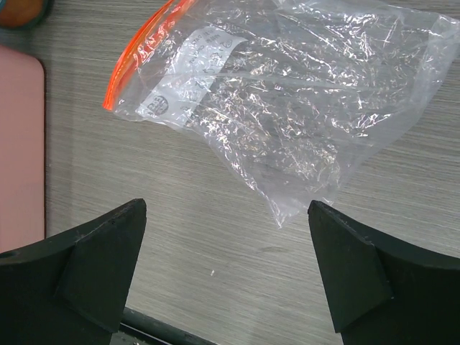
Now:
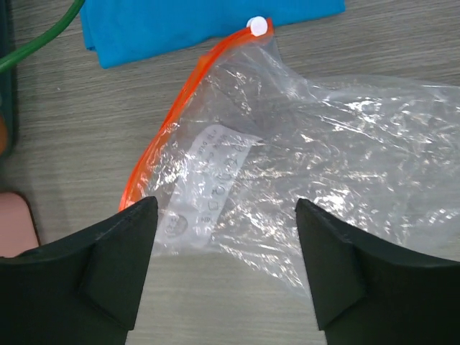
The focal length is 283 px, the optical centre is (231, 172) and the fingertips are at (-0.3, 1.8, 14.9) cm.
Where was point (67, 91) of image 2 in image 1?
out of view
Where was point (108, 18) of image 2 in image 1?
out of view
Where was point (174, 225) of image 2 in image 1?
[156, 104]
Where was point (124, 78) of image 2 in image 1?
out of view
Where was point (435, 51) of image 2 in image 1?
out of view
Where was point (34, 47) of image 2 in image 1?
out of view
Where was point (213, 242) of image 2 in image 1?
[187, 128]
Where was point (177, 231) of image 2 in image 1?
[157, 111]
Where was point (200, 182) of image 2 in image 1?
[186, 73]
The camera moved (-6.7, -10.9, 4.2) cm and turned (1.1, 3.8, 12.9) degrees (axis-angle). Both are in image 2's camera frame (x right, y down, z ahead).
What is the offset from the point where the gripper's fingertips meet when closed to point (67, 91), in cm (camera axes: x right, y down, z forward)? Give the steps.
Same point in image 1: out of view, so can't triangulate
Estimated depth ≈ 30.6 cm
Right of the camera ≈ -18.0 cm
Down from the camera ≈ -8.8 cm
Offset = (right, down, depth) − fingertips = (-18.0, -8.8, 30.6) − (-0.3, 1.8, 14.9) = (-17.7, -10.6, 15.7) cm
Between the fingers? no
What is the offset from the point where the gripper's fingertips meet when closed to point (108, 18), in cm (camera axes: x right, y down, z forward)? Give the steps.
Same point in image 1: out of view, so can't triangulate
Estimated depth ≈ 26.2 cm
Right of the camera ≈ -11.6 cm
Down from the camera ≈ -14.5 cm
Offset = (right, down, depth) − fingertips = (-11.6, -14.5, 26.2) − (-0.3, 1.8, 14.9) = (-11.3, -16.3, 11.3) cm
Between the fingers? no
